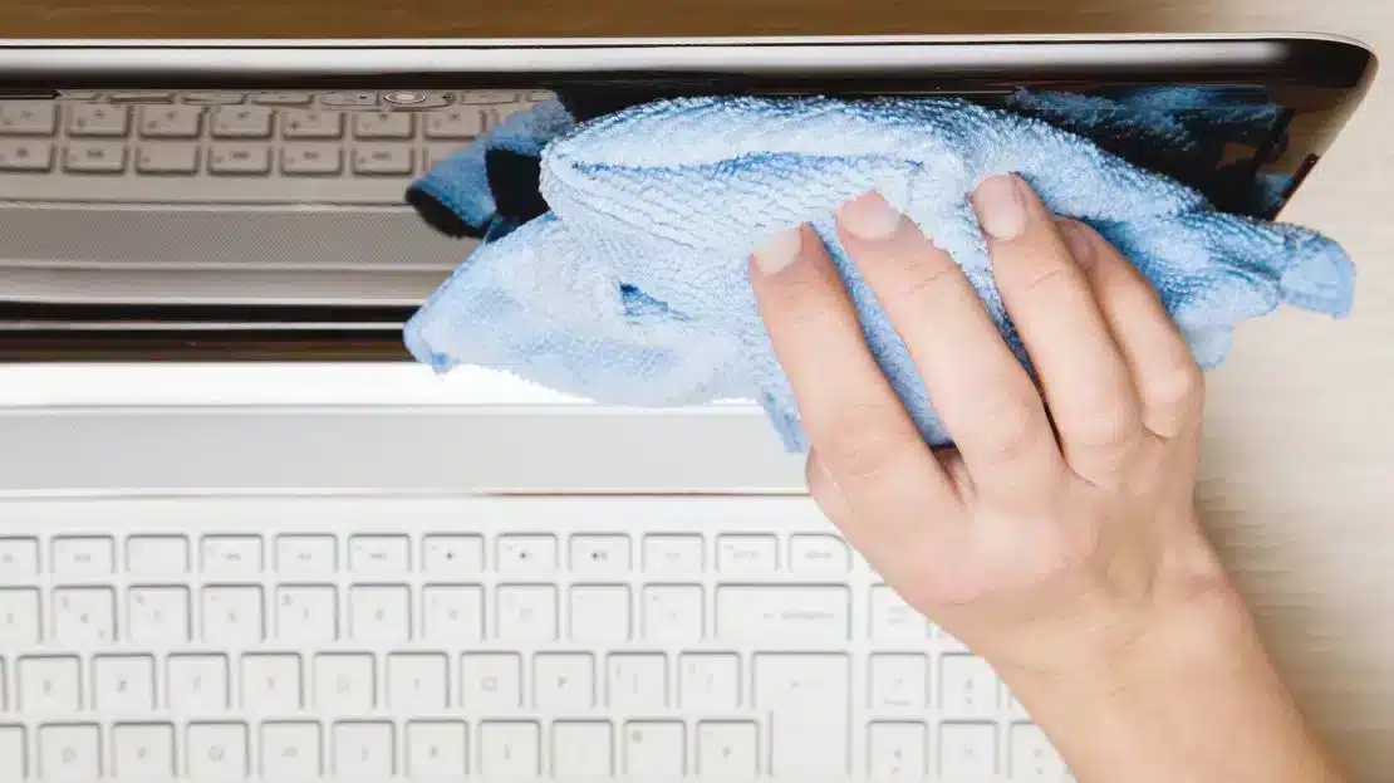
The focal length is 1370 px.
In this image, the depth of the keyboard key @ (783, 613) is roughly 15.5in.
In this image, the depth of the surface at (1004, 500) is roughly 12.2in.
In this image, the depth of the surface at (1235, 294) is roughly 11.2in.
